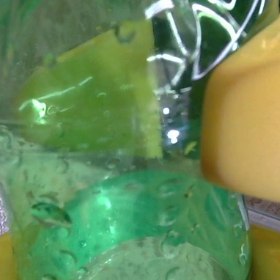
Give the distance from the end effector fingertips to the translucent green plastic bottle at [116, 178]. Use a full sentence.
The straight-line distance between the gripper tips and the translucent green plastic bottle at [116, 178] is 48 mm.
